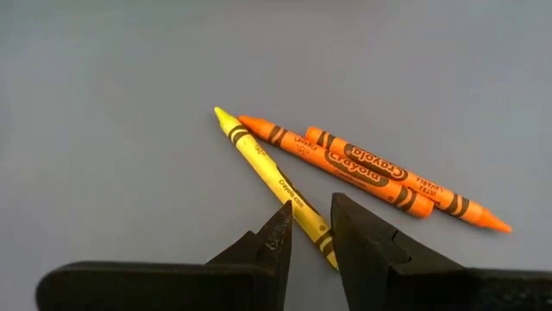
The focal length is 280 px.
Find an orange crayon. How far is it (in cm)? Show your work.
Location: (336, 164)
Opposite edges: (240, 116), (430, 211)
Size in pixels = √((430 - 240)² + (211 - 116)²) = 212 px
Actual size ≈ 8.9 cm
Depth = focal length · actual size / size in pixels = 280 · 8.9 / 212 = 11.8 cm
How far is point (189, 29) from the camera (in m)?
0.17
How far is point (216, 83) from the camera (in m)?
0.15
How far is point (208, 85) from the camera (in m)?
0.14
